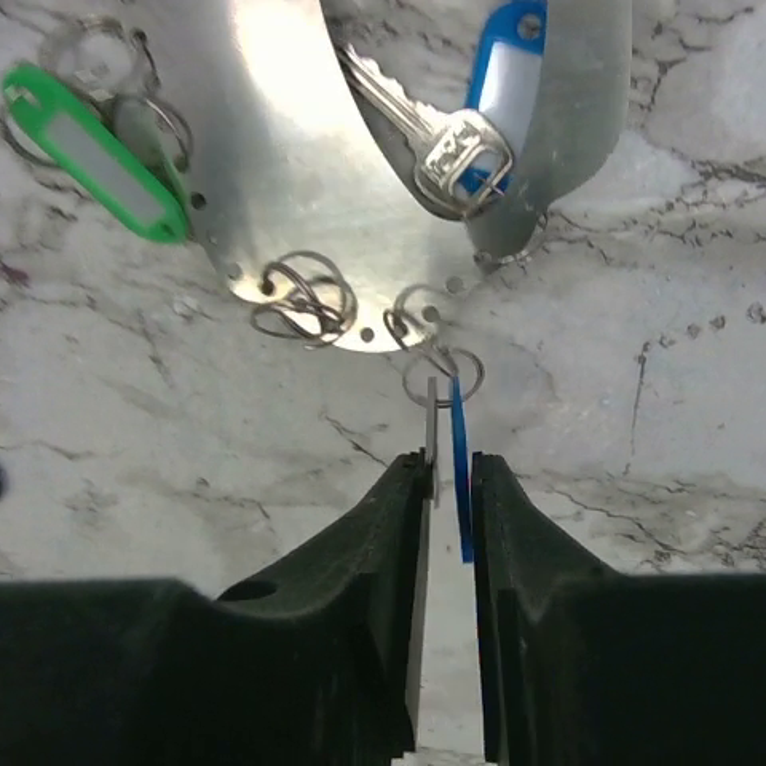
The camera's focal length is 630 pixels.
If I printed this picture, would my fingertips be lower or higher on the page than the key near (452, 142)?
Lower.

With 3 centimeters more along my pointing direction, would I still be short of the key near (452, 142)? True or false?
True.

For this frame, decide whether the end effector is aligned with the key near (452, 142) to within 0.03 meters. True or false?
False.

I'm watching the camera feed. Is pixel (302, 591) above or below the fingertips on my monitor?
Below.

